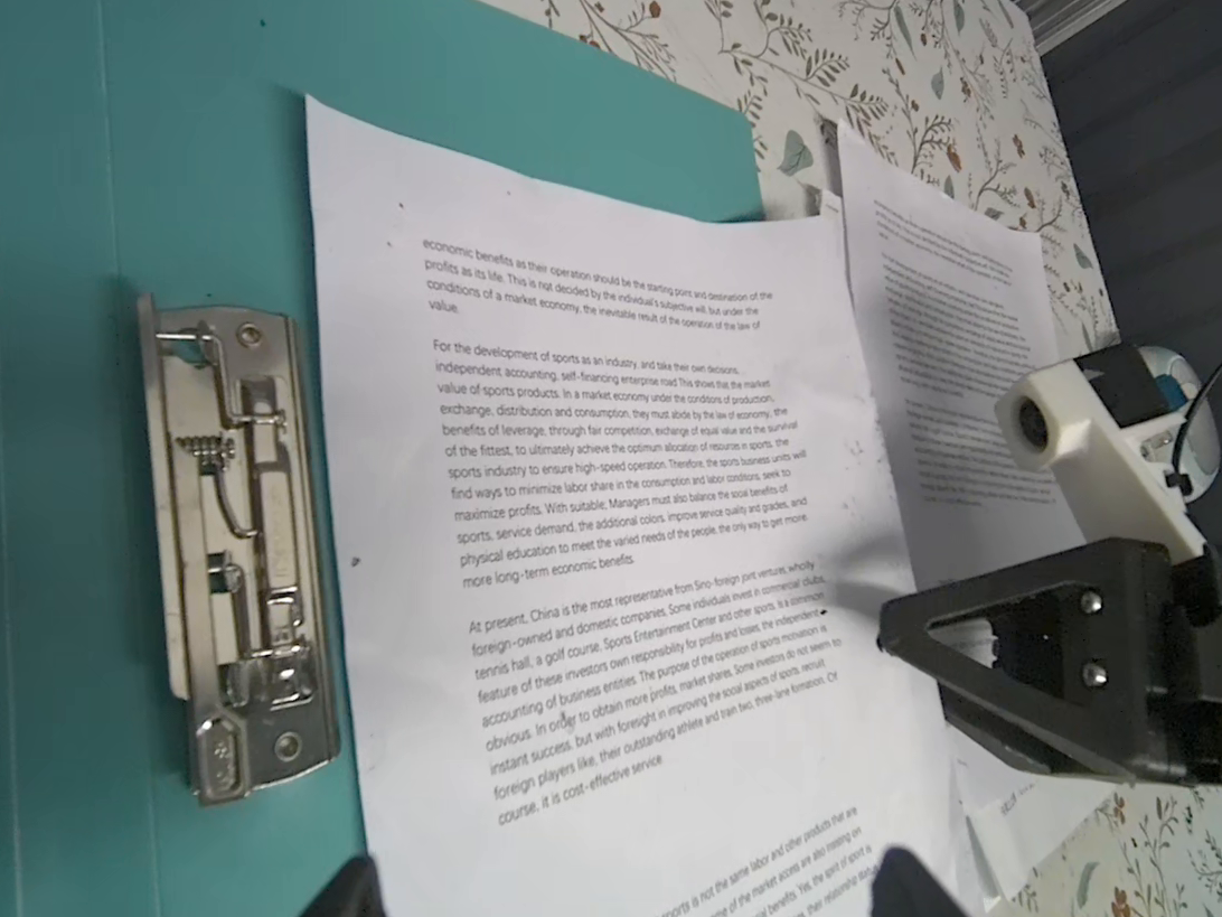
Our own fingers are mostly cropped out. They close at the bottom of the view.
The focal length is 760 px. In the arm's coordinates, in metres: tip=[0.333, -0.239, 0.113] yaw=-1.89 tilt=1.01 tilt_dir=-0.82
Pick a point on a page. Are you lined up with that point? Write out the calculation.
Page: pixel (651, 755)
Where the gripper would land if lowered vertically: (349, 848)
Error right in the image ≈ 0.085 m
Error up in the image ≈ 0.019 m
Image right, in the arm's axes = (cos(yaw), sin(yaw)) = (cos(-1.89), sin(-1.89)) = (-0.314, -0.949)
Image up, in the arm's axes = (-sin(yaw), cos(yaw)) = (0.949, -0.314)
Move = error right × image right + error up × image up = 0.085 × (-0.314, -0.949) + 0.019 × (0.949, -0.314) = (-0.009, -0.087) m
Goal = tip + move = (0.333, -0.239) + (-0.009, -0.087) = (0.324, -0.326) m
Length of the move = √((-0.009)² + (-0.087)²) = 0.087 m
Lined up (within 0.02 m)? 0.087 ≥ 0.02, so no
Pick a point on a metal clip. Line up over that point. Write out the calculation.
Metal clip: pixel (218, 358)
Where the gripper would land if lowered vertically: (349, 848)
Error right in the image ≈ -0.044 m
Error up in the image ≈ 0.096 m
Image right, in the arm's axes = (cos(yaw), sin(yaw)) = (cos(-1.89), sin(-1.89)) = (-0.314, -0.949)
Image up, in the arm's axes = (-sin(yaw), cos(yaw)) = (0.949, -0.314)
Move = error right × image right + error up × image up = -0.044 × (-0.314, -0.949) + 0.096 × (0.949, -0.314) = (0.105, 0.012) m
Goal = tip + move = (0.333, -0.239) + (0.105, 0.012) = (0.438, -0.227) m
Length of the move = √(0.105² + 0.012²) = 0.106 m
Lined up before moving (within 0.02 m)? 0.106 ≥ 0.02, so no
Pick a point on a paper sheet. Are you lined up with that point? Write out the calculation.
Paper sheet: pixel (950, 292)
Where the gripper would land if lowered vertically: (349, 848)
Error right in the image ≈ 0.300 m
Error up in the image ≈ 0.248 m
Image right, in the arm's axes = (cos(yaw), sin(yaw)) = (cos(-1.89), sin(-1.89)) = (-0.314, -0.949)
Image up, in the arm's axes = (-sin(yaw), cos(yaw)) = (0.949, -0.314)
Move = error right × image right + error up × image up = 0.300 × (-0.314, -0.949) + 0.248 × (0.949, -0.314) = (0.141, -0.363) m
Goal = tip + move = (0.333, -0.239) + (0.141, -0.363) = (0.474, -0.602) m
Length of the move = √(0.141² + (-0.363)²) = 0.389 m
Lined up (within 0.02 m)? 0.389 ≥ 0.02, so no
